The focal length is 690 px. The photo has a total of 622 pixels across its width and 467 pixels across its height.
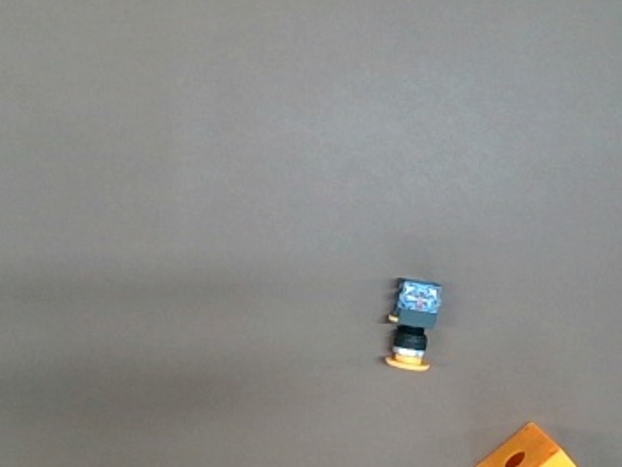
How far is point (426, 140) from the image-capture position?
60.1 centimetres

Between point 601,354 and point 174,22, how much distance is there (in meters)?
0.478

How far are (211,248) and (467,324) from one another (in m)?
0.238

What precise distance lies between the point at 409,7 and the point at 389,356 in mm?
301

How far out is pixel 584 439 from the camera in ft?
2.028

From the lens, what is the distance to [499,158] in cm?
60.3

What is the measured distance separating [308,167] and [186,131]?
0.109 metres

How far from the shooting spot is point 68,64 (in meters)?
0.592

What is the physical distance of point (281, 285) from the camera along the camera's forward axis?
60.5cm

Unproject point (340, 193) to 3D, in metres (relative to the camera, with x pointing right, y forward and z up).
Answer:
(0.026, 0.602, 0.034)

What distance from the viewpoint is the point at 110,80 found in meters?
0.593

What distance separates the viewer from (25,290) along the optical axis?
23.65 inches

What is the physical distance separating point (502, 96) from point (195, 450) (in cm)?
41.6

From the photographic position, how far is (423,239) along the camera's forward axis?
0.605 metres

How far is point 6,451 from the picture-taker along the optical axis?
60.7 centimetres

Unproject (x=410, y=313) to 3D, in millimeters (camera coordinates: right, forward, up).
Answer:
(85, 581, -69)

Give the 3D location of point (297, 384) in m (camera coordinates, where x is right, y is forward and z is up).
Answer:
(-0.012, 0.610, -0.137)

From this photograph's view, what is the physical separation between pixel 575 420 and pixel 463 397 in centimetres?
10.7
